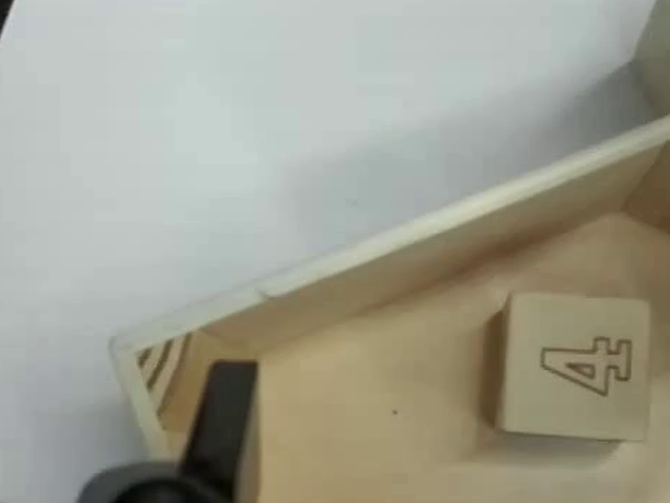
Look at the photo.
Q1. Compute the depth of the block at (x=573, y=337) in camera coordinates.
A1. 0.234 metres

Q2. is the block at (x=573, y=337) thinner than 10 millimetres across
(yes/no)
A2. no

